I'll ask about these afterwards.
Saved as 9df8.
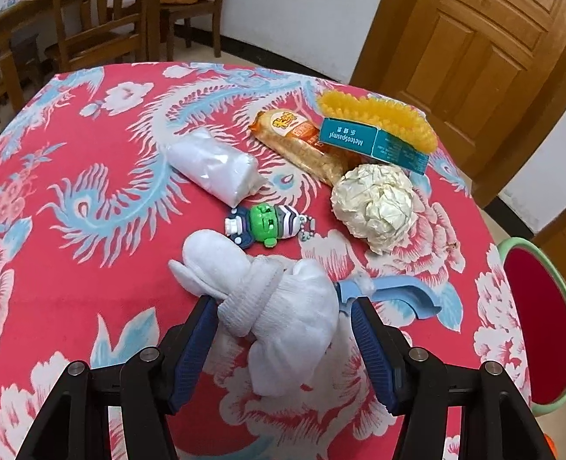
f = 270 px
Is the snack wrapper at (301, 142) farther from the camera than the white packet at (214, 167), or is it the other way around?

snack wrapper

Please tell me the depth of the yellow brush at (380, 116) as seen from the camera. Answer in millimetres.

154

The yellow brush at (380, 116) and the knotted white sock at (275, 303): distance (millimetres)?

130

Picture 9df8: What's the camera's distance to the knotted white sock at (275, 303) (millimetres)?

112

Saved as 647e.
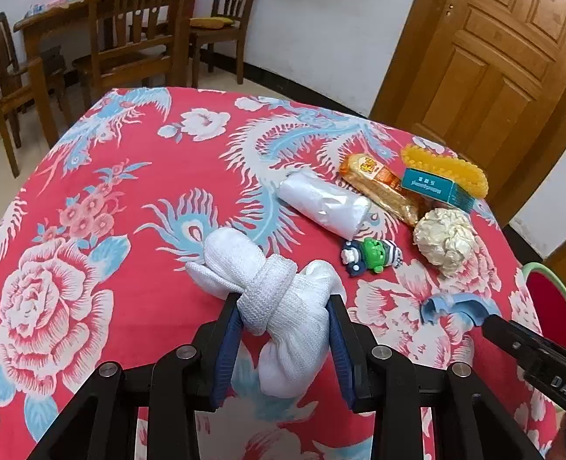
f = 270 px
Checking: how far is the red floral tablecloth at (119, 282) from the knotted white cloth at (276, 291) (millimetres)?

114

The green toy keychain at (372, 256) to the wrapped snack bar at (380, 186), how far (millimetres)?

84

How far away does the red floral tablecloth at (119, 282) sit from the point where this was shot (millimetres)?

150

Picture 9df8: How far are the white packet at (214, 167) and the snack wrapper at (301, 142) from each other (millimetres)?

76

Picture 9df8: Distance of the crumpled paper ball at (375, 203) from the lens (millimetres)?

150

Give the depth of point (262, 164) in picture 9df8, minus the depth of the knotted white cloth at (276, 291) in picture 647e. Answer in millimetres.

101

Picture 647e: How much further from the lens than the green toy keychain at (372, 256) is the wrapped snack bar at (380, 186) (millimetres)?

53

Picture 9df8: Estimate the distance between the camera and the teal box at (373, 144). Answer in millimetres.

154

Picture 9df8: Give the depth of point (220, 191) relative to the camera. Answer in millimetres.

159

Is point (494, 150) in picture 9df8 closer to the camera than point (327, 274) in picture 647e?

no

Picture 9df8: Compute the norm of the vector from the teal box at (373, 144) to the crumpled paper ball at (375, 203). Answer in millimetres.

38

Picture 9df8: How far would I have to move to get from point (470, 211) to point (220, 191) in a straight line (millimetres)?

250

